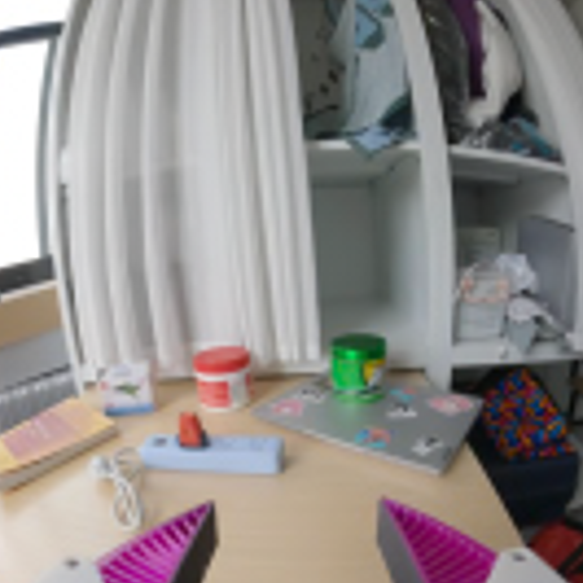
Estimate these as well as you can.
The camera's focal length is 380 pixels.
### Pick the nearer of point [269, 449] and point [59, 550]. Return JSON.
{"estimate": "point [59, 550]"}

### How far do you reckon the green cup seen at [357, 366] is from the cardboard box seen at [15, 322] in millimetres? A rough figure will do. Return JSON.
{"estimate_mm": 880}

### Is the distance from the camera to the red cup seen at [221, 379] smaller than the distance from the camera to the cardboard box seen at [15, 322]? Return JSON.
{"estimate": true}

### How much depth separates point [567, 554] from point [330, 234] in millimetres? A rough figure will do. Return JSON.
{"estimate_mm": 672}

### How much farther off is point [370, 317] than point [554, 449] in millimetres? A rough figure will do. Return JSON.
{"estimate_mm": 329}

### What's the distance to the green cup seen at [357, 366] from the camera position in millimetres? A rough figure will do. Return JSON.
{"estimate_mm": 564}

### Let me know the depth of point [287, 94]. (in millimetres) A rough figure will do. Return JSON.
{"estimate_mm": 639}

